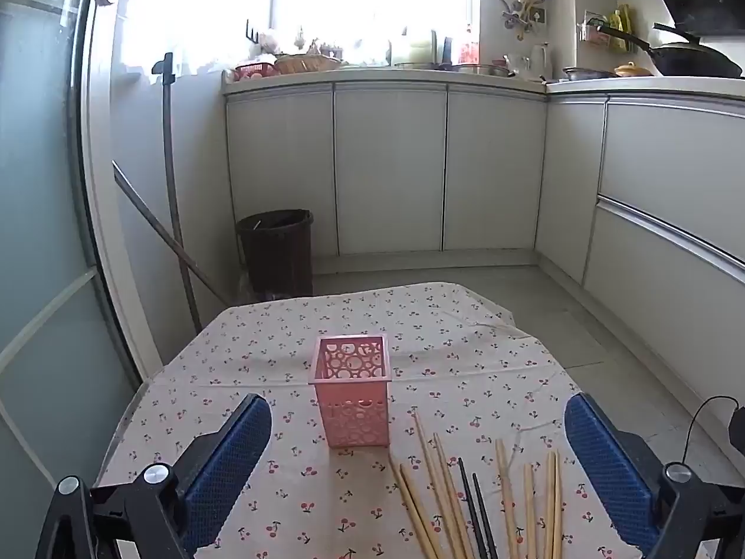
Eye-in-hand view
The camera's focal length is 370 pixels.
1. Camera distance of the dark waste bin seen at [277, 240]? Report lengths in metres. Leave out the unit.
1.020
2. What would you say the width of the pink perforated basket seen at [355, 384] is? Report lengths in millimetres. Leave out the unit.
69
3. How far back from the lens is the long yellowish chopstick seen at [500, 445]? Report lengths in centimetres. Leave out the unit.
36.7
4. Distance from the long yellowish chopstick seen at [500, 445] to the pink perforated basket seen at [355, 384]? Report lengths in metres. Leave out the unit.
0.173
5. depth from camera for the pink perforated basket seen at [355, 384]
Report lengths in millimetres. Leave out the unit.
327
